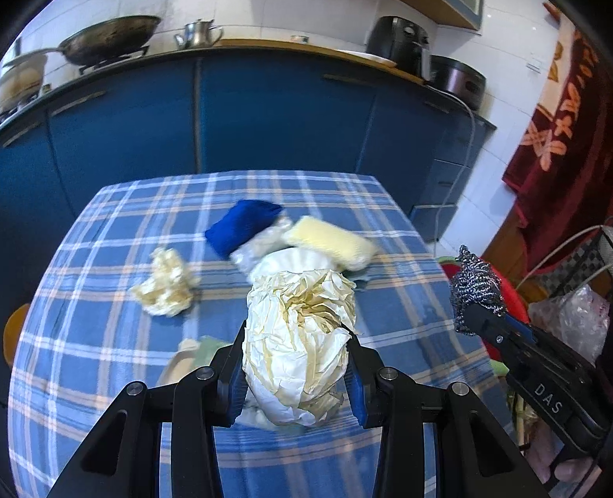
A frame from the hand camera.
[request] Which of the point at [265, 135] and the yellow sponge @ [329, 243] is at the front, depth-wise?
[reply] the yellow sponge @ [329, 243]
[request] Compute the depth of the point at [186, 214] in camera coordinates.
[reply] 30.1 centimeters
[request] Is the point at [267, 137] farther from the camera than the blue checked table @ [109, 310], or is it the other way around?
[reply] the point at [267, 137]
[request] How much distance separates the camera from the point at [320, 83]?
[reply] 49.8 centimeters
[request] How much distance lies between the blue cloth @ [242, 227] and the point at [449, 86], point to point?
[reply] 106.6 centimeters
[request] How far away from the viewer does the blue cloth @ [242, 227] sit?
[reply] 23.8 centimeters
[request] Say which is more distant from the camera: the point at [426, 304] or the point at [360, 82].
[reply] the point at [360, 82]
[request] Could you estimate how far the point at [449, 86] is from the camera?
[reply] 72.2 centimeters
